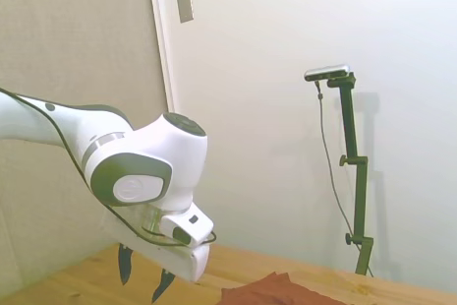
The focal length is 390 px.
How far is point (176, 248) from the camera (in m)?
0.637
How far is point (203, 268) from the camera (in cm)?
64.7
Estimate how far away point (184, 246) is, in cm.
61.3
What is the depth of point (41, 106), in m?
0.534
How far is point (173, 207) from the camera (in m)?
0.591
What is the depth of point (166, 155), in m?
0.538
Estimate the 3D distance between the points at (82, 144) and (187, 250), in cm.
23.0
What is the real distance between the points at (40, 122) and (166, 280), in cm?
33.1
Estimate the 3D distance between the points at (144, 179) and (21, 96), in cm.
20.1
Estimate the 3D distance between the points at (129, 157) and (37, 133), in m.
0.146
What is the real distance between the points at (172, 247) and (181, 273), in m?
0.046
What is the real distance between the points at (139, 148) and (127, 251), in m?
0.247
